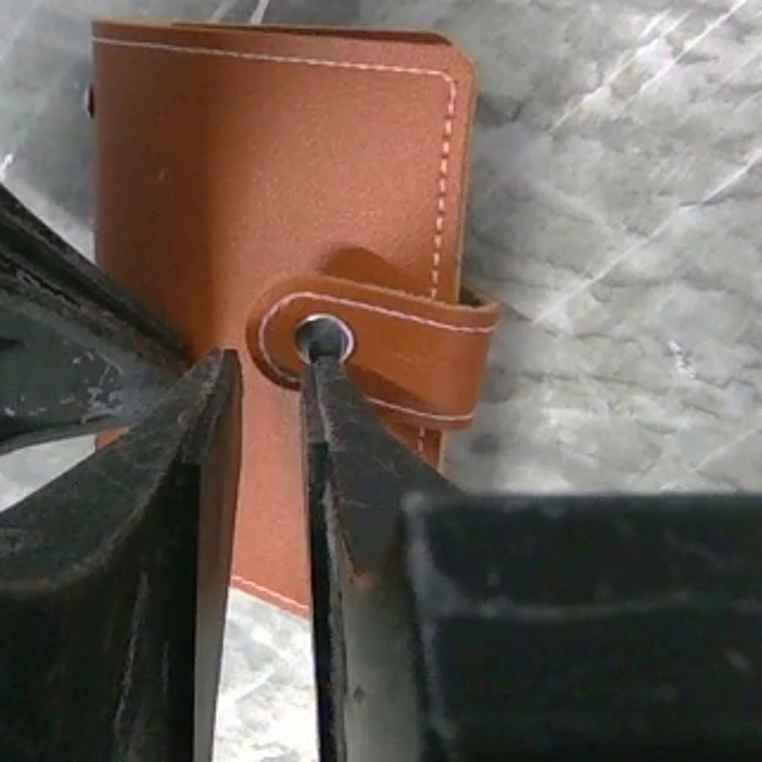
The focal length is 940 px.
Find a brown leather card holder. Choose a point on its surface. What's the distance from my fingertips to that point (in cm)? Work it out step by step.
Where the fingertips would meet: pixel (288, 362), depth ≈ 14.9 cm
Brown leather card holder: pixel (281, 167), depth ≈ 15.4 cm
Ahead = object depth − fingertip depth = 15.4 − 14.9 = 0.5 cm
Right of the fingertips ≈ -0.1 cm
Down from the fingertips ≈ -3.2 cm
Total distance = √(ahead² + right² + down²) = √(0.5² + (-0.1)² + (-3.2)²) = 3.2 cm
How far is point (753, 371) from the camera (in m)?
0.15
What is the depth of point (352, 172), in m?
0.15
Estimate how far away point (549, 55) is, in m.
0.15
